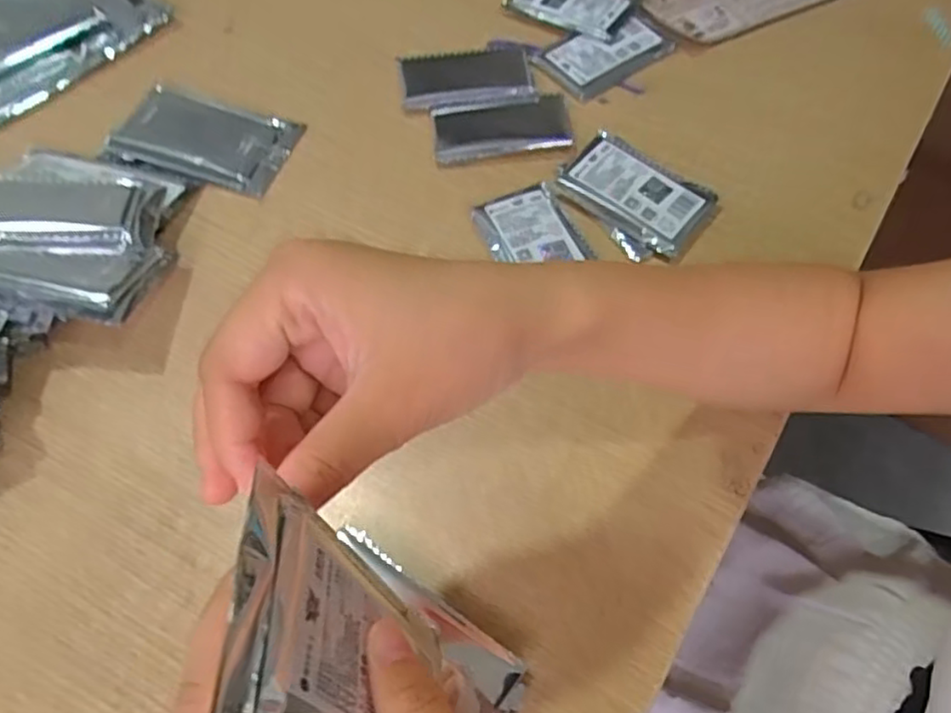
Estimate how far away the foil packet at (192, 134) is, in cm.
45.2
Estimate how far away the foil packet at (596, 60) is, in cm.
50.0
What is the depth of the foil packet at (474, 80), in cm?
48.5
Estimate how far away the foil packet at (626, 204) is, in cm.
43.5
